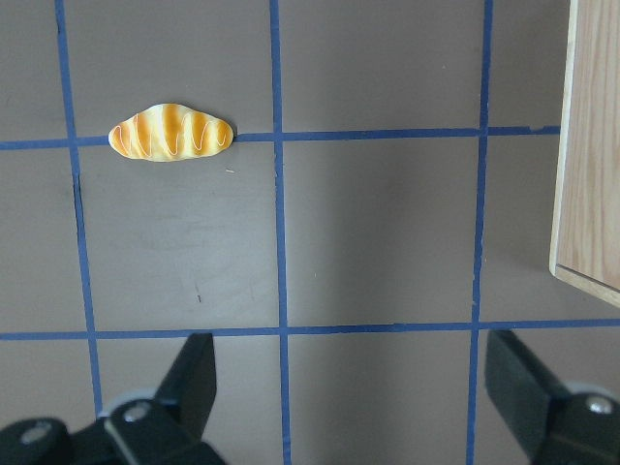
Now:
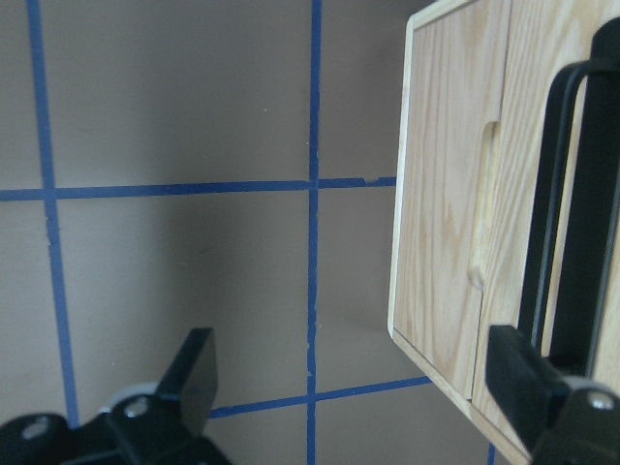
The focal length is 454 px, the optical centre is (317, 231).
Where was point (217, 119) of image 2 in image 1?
[405, 77]
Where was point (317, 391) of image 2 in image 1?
[480, 320]
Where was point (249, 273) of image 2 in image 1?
[425, 207]
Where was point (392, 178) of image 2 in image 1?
[556, 127]
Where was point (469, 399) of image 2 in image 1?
out of view
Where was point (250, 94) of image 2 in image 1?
[432, 55]
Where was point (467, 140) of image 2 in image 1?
out of view
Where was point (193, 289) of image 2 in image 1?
[378, 218]
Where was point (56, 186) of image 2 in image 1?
[283, 131]
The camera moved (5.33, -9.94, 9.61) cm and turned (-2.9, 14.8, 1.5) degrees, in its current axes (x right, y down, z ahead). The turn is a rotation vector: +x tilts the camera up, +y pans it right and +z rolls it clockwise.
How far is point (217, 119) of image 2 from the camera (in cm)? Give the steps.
Match in image 1: (405, 77)
Lens distortion: small
Without the rotation = (405, 77) rotated by (2.9, -14.8, -1.5) degrees = (283, 53)
Parallax in x = 283 - 217 = 66 px
Pixels from centre = 283 - 317 = -34 px
Depth = (focal length * move right - pixels from centre * move ahead) / parallax = (454 * 5.33 - (-34) * 9.61) / 66 = (2419.82 - (-326.74)) / 66 = 2746.56 / 66 = 41.6 cm
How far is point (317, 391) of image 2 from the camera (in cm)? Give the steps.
Match in image 1: (480, 320)
Lens distortion: small
Without the rotation = (480, 320) rotated by (2.9, -14.8, -1.5) degrees = (357, 289)
Parallax in y = 289 - 391 = -102 px
Pixels from centre = 289 - 231 = 58 px
Depth = (focal length * move down - pixels from centre * move ahead) / parallax = (454 * (-9.94) - 58 * 9.61) / (-102) = (-4512.76 - 557.38) / (-102) = -5070.14 / (-102) = 49.7 cm
